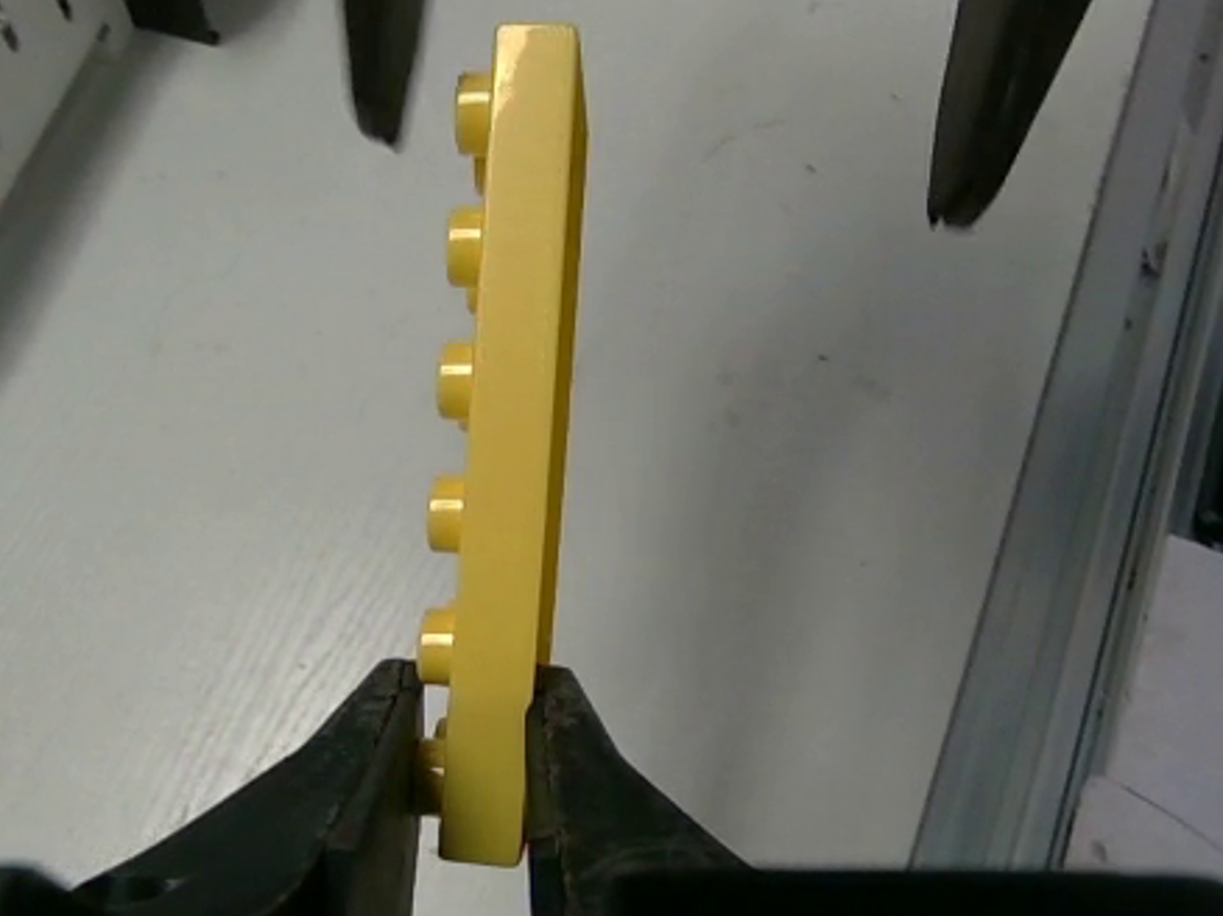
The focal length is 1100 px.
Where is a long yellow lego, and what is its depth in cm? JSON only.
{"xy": [520, 110], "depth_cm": 12.5}
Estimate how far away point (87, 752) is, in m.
0.342
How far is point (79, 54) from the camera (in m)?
0.410
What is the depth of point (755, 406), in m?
0.386
